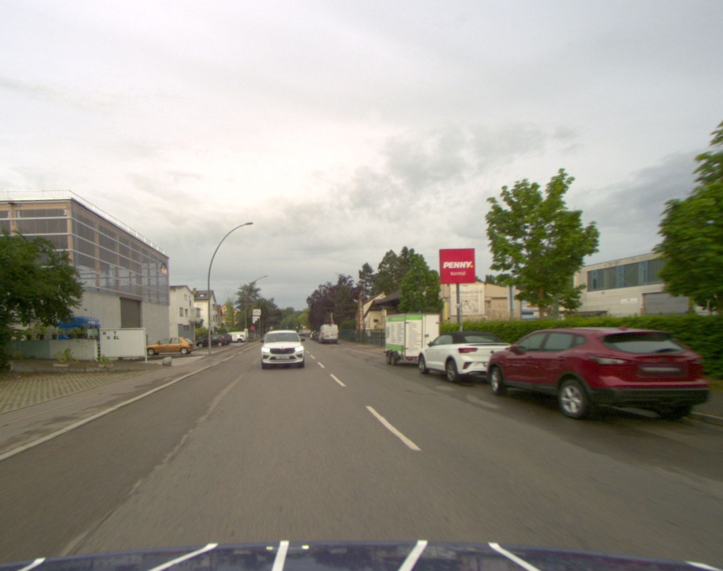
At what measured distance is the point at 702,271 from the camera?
1064cm

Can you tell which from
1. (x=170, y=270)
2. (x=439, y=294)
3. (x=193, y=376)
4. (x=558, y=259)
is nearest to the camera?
(x=193, y=376)

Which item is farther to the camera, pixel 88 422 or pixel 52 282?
pixel 52 282

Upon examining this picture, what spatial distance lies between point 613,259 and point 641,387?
210 ft

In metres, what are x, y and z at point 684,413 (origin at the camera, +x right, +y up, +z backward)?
(4.87, -2.05, -7.19)

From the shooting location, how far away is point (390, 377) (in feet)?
47.2

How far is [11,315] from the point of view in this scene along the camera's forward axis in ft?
48.6

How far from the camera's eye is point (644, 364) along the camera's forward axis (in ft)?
23.3

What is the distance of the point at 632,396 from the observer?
699 centimetres

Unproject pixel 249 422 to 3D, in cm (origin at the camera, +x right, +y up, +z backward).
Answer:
(-211, -255, -711)

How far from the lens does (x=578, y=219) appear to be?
17.5 metres

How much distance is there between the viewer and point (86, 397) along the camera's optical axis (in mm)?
9632

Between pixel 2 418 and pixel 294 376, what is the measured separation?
29.5 feet

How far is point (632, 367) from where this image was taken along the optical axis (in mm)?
7029

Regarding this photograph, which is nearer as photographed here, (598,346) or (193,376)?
(598,346)

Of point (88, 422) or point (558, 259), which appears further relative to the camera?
point (558, 259)

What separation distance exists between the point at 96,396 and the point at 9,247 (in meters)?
10.2

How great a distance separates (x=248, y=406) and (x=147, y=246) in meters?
42.5

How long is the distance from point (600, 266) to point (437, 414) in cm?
6626

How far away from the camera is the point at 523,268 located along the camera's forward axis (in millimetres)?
17568

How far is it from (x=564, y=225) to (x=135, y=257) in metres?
39.0

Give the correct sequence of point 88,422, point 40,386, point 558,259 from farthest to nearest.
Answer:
point 558,259
point 40,386
point 88,422

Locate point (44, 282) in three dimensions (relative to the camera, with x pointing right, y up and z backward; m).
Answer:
(-13.39, 0.22, -15.15)
